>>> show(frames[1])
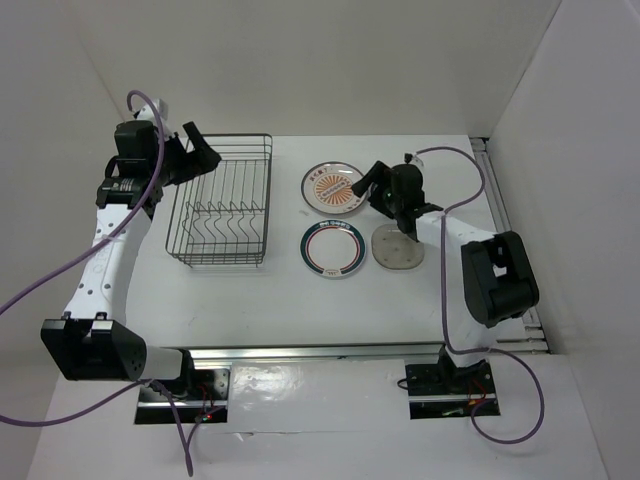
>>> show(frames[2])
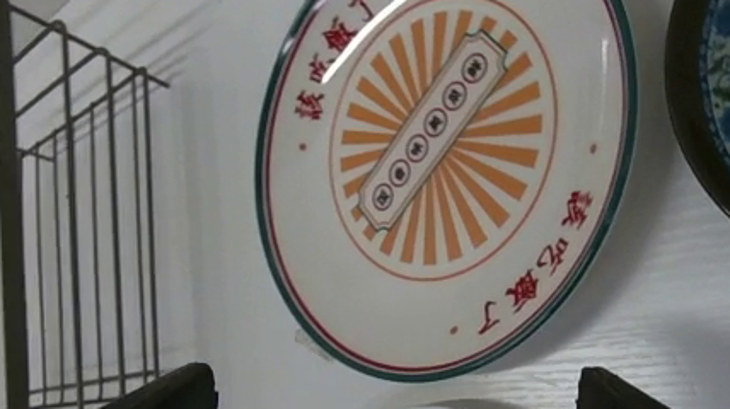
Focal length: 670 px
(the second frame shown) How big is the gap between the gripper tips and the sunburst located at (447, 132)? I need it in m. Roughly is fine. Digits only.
0.17
